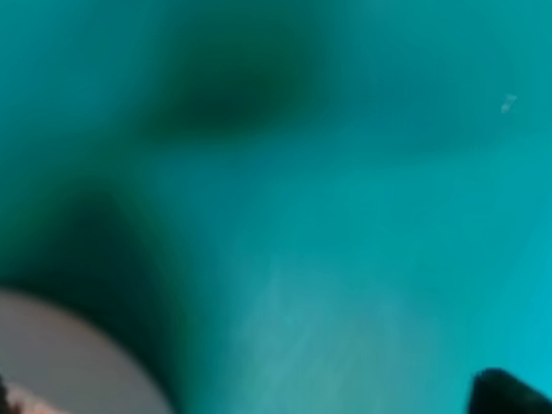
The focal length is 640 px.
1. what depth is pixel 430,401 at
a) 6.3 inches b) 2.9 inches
a
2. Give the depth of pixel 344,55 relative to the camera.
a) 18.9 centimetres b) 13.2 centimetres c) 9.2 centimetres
b
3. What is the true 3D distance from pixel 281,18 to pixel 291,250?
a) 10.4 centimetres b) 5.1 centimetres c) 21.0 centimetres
b
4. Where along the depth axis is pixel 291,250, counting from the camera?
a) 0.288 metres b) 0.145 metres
b
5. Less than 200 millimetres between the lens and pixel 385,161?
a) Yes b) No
a
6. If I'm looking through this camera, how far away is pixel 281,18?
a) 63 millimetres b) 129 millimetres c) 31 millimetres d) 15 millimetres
b
